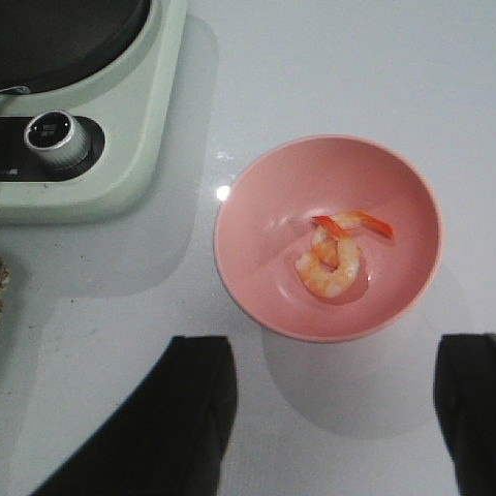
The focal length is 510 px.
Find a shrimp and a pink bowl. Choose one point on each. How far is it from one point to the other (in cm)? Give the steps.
Shrimp: pixel (324, 283), depth: about 33.0 cm
Pink bowl: pixel (311, 176), depth: about 34.0 cm
Offset across the image: about 7.2 cm
Depth offset = 34.0 - 33.0 = 1.0 cm
Straight-line distance = sqrt(offset across the image^2 + depth offset^2) = sqrt(7.2^2 + 1.0^2) = 7.3 cm
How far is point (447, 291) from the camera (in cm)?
34.2
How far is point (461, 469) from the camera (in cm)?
9.1
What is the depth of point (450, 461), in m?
0.29
